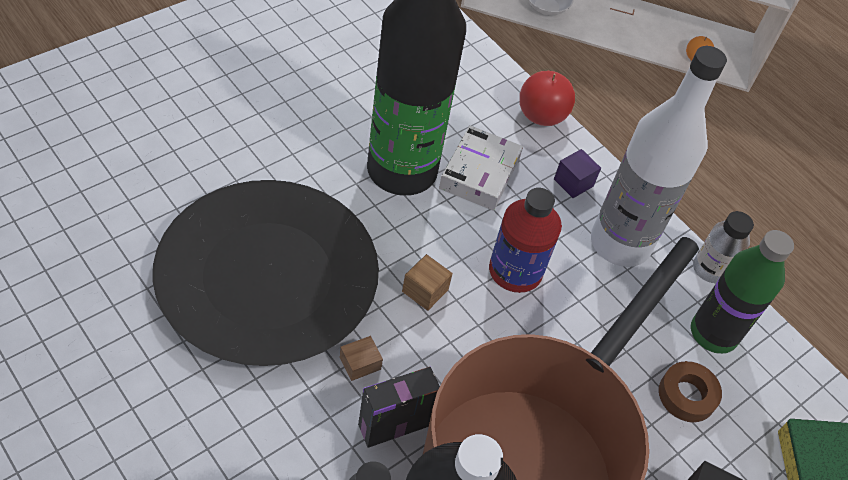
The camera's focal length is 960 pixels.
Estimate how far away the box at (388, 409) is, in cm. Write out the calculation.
True size ≈ 8.1 cm
Edges: (359, 419), (435, 394)
Size in pixels = √((435 - 359)² + (419 - 394)²) = 80 px
Depth = focal length · true size / size in pixels = 960 · 8.1 / 80 = 97.2 cm
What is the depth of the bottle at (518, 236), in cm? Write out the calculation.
True size ≈ 6.1 cm
Edges: (499, 230), (553, 248)
Size in pixels = √((553 - 499)² + (248 - 230)²) = 57 px
Depth = focal length · true size / size in pixels = 960 · 6.1 / 57 = 102.7 cm
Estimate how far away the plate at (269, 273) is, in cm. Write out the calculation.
True size ≈ 24.2 cm
Edges: (153, 273), (378, 273)
Size in pixels = 378 - 153 = 225 px
Depth = focal length · true size / size in pixels = 960 · 24.2 / 225 = 103.3 cm
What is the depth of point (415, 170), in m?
1.117
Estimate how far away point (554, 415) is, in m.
1.002
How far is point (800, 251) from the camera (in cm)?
197.3
